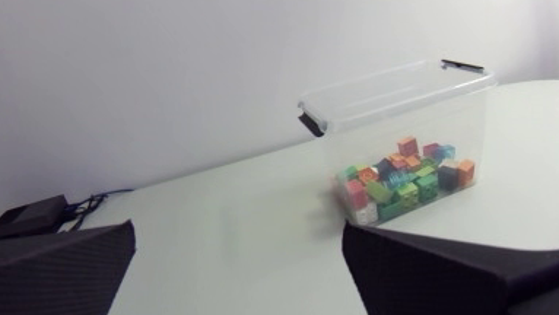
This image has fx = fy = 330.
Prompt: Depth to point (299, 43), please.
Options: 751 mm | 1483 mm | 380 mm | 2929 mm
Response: 751 mm

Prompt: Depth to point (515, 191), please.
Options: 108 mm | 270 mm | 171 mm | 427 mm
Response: 427 mm

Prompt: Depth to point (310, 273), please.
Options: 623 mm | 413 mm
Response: 413 mm

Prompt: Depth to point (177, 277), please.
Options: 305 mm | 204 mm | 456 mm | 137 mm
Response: 456 mm

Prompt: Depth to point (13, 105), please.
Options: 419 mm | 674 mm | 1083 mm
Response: 674 mm

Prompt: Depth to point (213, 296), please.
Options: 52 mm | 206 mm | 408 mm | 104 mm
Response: 408 mm

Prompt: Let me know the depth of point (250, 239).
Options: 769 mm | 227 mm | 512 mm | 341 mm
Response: 512 mm

